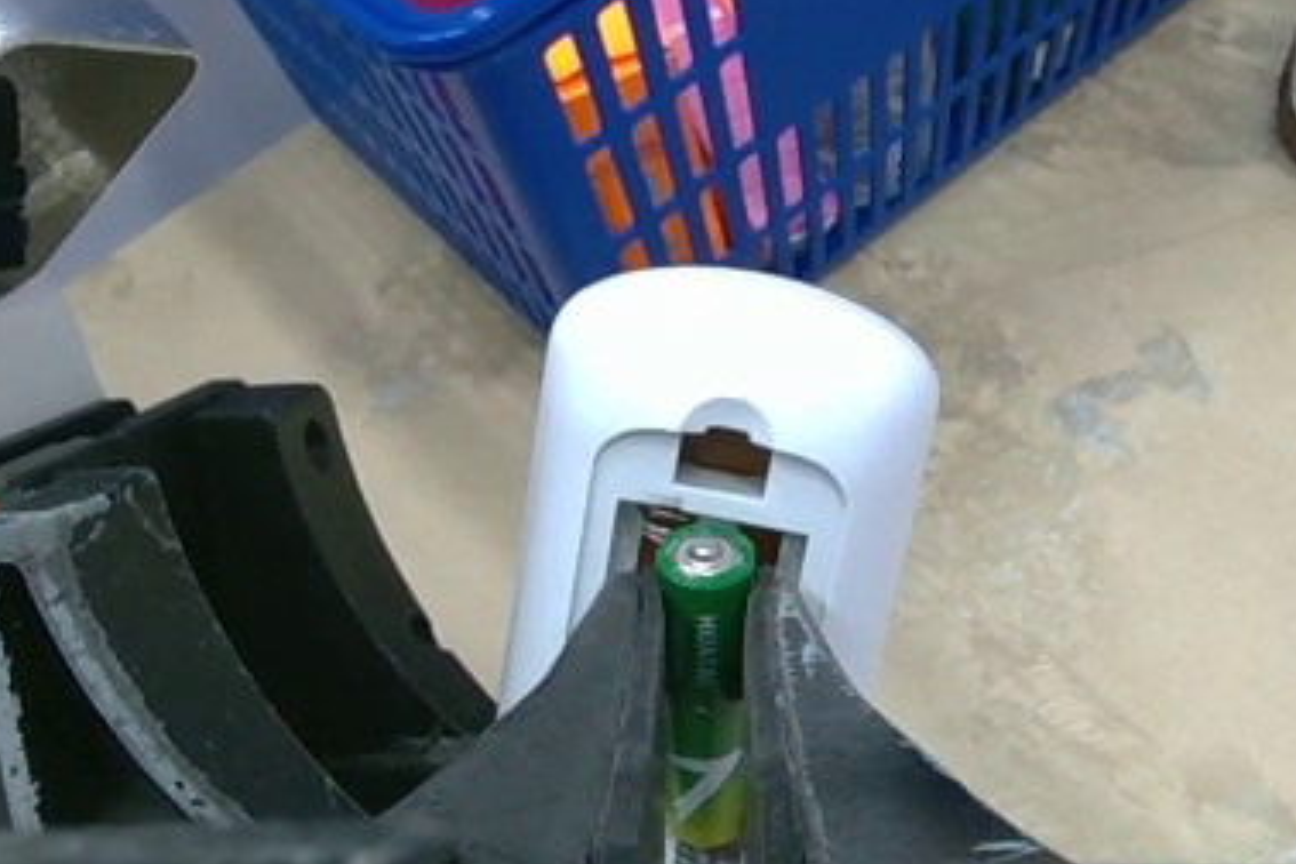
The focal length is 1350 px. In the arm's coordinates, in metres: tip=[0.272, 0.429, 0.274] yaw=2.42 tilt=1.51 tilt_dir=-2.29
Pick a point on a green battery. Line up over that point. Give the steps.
Green battery: at (704, 564)
Where the gripper would land: (706, 608)
Error right in the image ~ 0.001 m
Error up in the image ~ -0.002 m
Image right, in the arm's axes = (cos(yaw), sin(yaw)) = (cos(2.42), sin(2.42)) = (-0.751, 0.661)
Image up, in the arm's axes = (-sin(yaw), cos(yaw)) = (-0.661, -0.751)
Move = error right * image right + error up * image up = 0.001 * (-0.751, 0.661) + (-0.002) * (-0.661, -0.751) = (0.001, 0.002) m
Target = tip + move = (0.272, 0.429) + (0.001, 0.002) = (0.273, 0.431) m
Length of the move = sqrt(0.001**2 + 0.002**2) = 0.002 m
Lined up before the move (within 0.02 m)? 0.002 < 0.02, so yes
